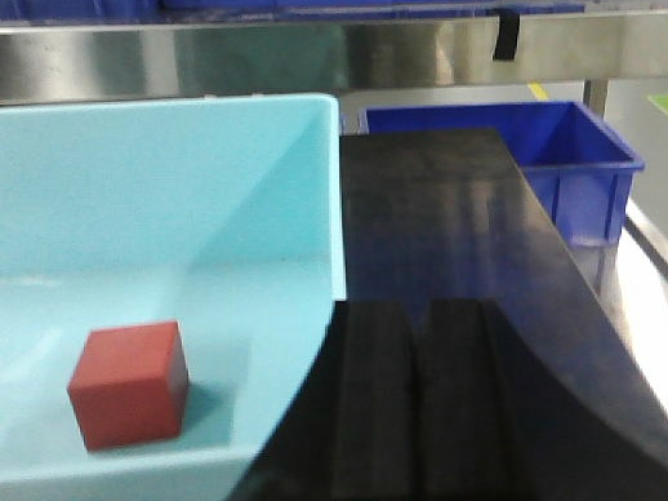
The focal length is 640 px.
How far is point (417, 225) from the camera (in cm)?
42.6
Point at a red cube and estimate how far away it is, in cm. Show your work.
Pixel: (130, 382)
Edges: (68, 395), (187, 376)
Apparent size = sqrt((187 - 68)**2 + (395 - 376)**2) = 121 px
Real size ~ 4.9 cm
Distance from the camera = focal length * real size / apparent size = 640 * 4.9 / 121 = 25.9 cm
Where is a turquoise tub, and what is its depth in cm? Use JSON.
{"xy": [156, 178], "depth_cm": 35.4}
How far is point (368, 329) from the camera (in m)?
0.101
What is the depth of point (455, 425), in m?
0.081
